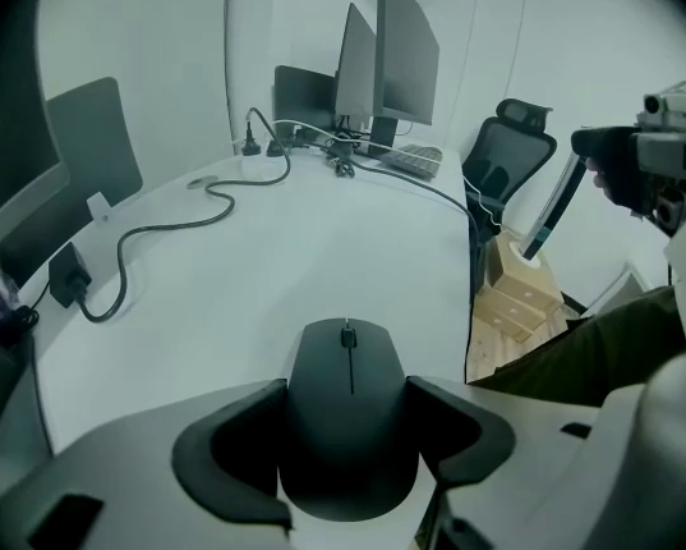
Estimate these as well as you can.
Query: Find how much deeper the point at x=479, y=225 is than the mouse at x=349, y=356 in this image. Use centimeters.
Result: 65.5 centimeters
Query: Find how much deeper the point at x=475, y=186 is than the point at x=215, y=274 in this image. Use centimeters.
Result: 78.1 centimeters
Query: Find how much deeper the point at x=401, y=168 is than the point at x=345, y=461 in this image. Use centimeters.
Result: 36.4 centimeters
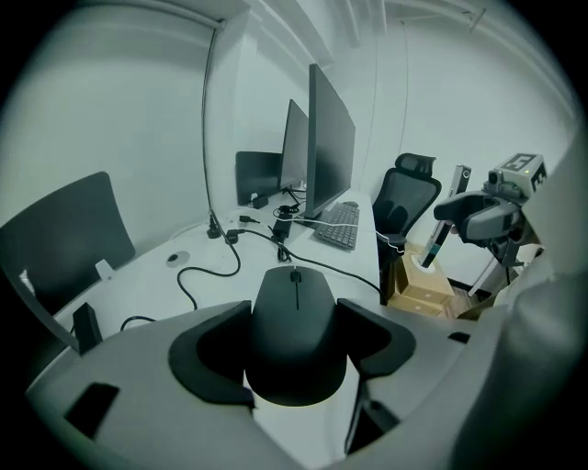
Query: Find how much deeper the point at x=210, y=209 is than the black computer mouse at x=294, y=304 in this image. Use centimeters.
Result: 19.5 centimeters
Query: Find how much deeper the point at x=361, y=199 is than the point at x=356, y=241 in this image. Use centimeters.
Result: 57.3 centimeters
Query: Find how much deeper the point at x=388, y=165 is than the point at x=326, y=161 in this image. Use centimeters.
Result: 79.3 centimeters
